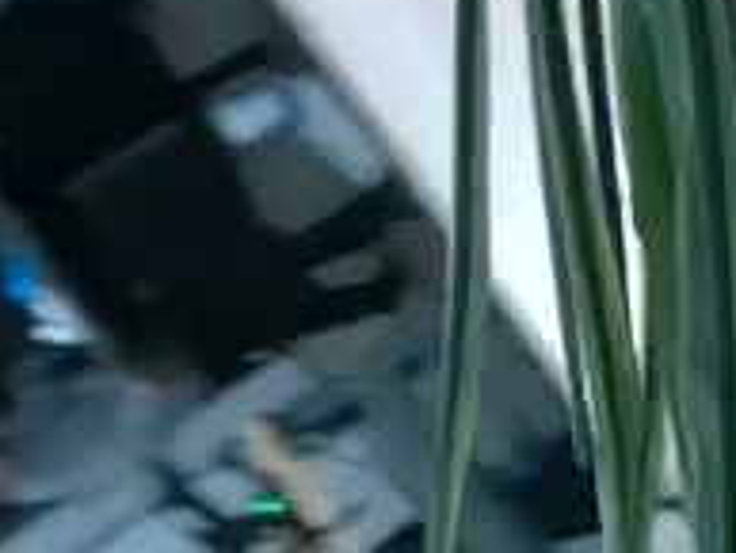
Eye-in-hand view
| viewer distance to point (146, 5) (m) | 4.1 |
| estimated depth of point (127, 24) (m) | 4.1 |
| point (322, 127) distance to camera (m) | 3.4 |
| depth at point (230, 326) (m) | 3.6 |
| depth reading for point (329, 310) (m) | 3.6 |
